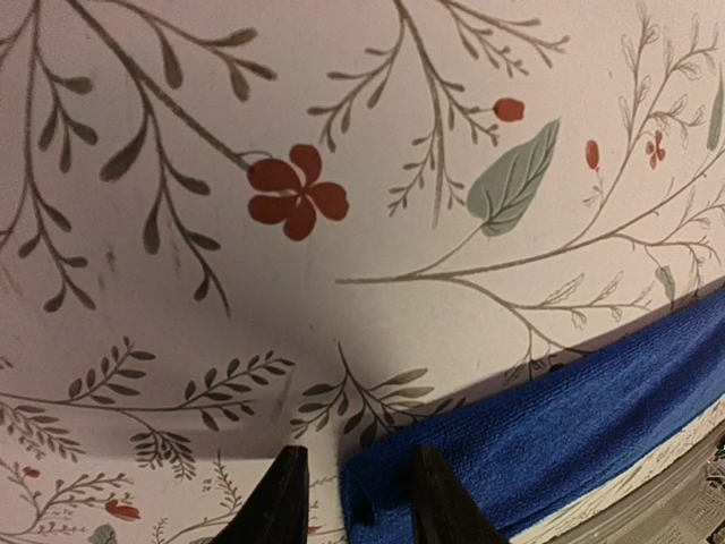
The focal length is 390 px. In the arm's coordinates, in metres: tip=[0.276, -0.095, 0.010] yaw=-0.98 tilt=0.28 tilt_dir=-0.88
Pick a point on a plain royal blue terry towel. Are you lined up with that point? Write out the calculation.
Plain royal blue terry towel: pixel (529, 448)
Where the gripper would land: (351, 438)
Error right in the picture ~ 0.066 m
Error up in the picture ~ -0.027 m
Picture right, in the arm's axes = (cos(yaw), sin(yaw)) = (cos(-0.98), sin(-0.98)) = (0.557, -0.830)
Picture up, in the arm's axes = (-sin(yaw), cos(yaw)) = (0.830, 0.557)
Move = error right * picture right + error up * picture up = 0.066 * (0.557, -0.830) + (-0.027) * (0.830, 0.557) = (0.014, -0.070) m
Target = tip + move = (0.276, -0.095) + (0.014, -0.070) = (0.290, -0.165) m
Length of the move = sqrt(0.014**2 + (-0.070)**2) = 0.071 m
Lined up (within 0.02 m)? 0.071 >= 0.02, so no
